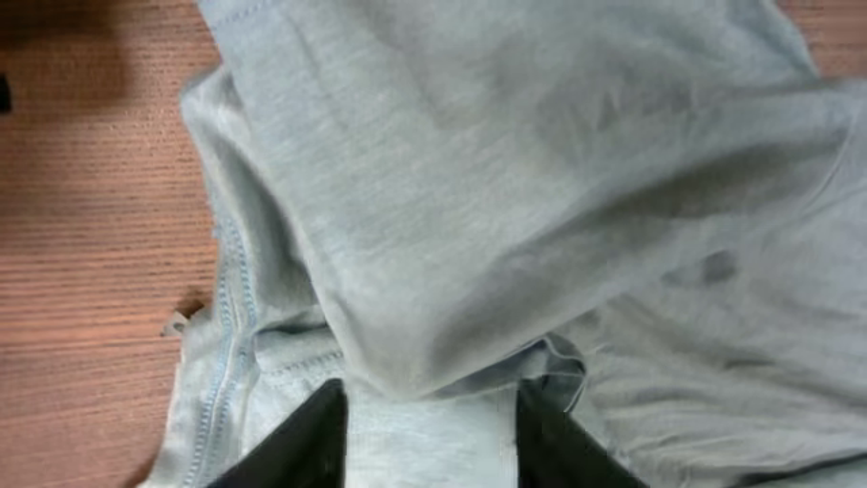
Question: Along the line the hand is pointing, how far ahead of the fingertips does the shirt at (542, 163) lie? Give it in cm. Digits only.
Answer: 7.5

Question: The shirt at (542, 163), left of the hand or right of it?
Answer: right

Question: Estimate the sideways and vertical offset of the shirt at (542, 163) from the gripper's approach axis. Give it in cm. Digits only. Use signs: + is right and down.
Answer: (3.7, -3.2)

